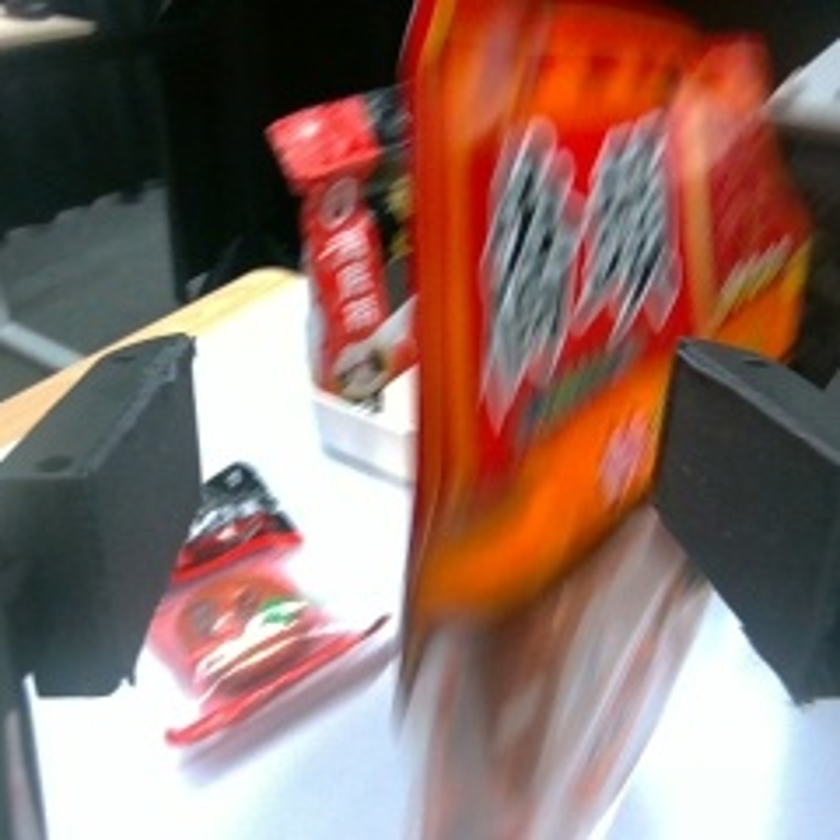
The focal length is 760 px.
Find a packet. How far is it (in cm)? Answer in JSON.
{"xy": [337, 141], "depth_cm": 38.4}
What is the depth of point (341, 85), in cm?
131.9
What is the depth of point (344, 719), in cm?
34.2
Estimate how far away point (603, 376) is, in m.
0.151
